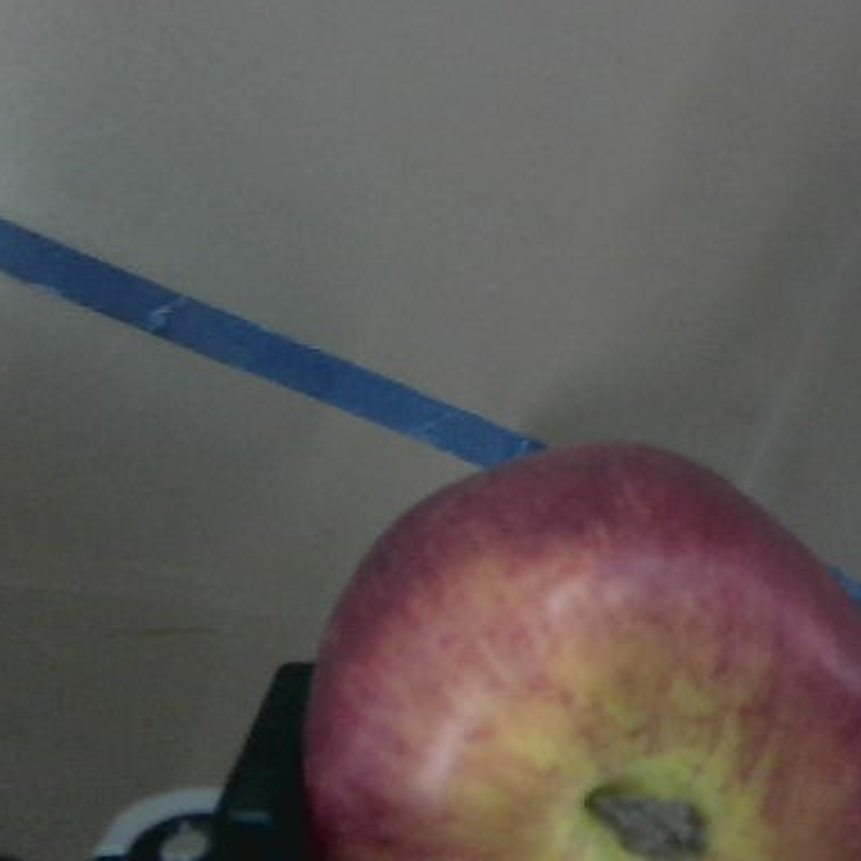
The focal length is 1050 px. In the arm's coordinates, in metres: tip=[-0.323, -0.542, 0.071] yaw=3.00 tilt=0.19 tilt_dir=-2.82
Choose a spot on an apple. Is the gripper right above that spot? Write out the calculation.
Apple: pixel (583, 658)
Spot straight below the gripper: (588, 698)
Offset right in the picture ≈ -0.009 m
Offset up in the picture ≈ 0.020 m
Picture right, in the arm's axes = (cos(yaw), sin(yaw)) = (cos(3.00), sin(3.00)) = (-0.990, 0.141)
Picture up, in the arm's axes = (-sin(yaw), cos(yaw)) = (-0.141, -0.990)
Move = offset right × picture right + offset up × picture up = -0.009 × (-0.990, 0.141) + 0.020 × (-0.141, -0.990) = (0.006, -0.021) m
Goal = tip + move = (-0.323, -0.542) + (0.006, -0.021) = (-0.317, -0.563) m
Distance to move = √(0.006² + (-0.021)²) = 0.022 m
Lined up (within 0.02 m)? 0.022 ≥ 0.02, so no
